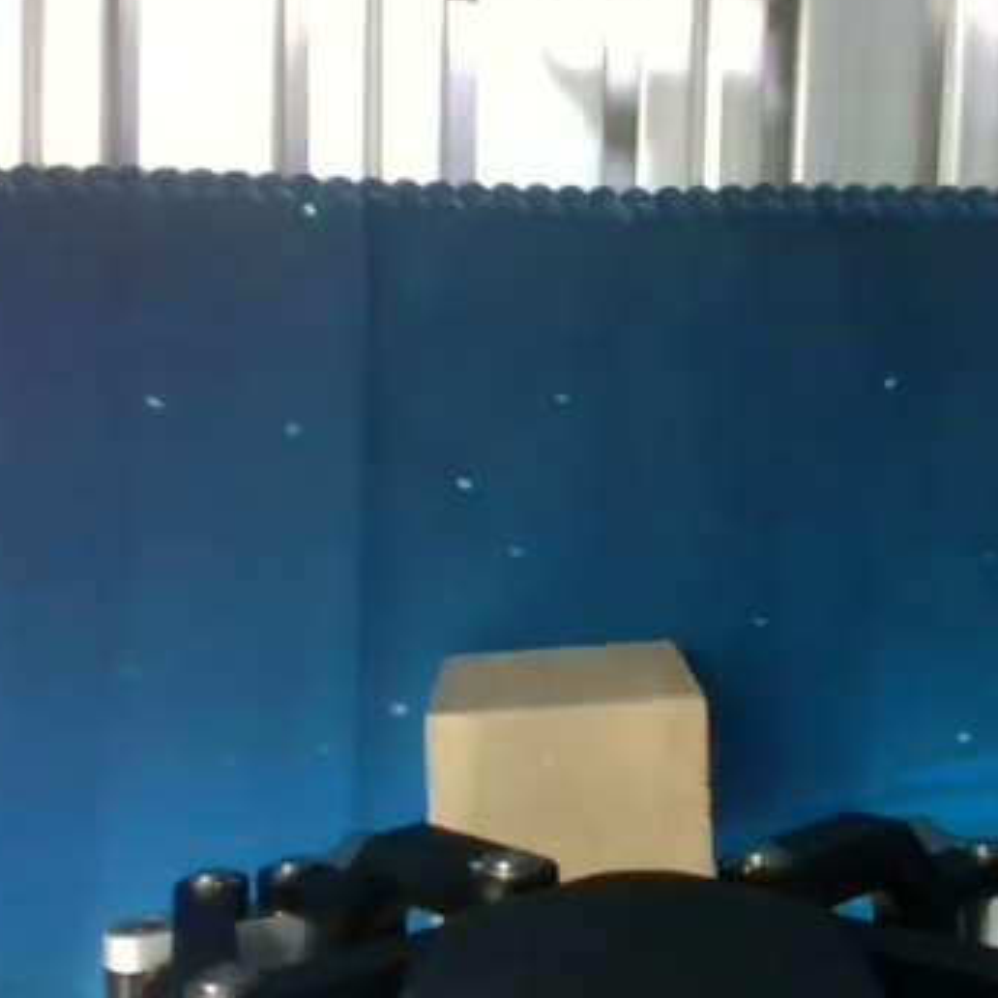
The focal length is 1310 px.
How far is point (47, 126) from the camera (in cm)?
31.4
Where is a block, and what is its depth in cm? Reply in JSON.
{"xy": [567, 726], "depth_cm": 27.5}
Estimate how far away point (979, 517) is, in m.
0.342
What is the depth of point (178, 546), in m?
0.322
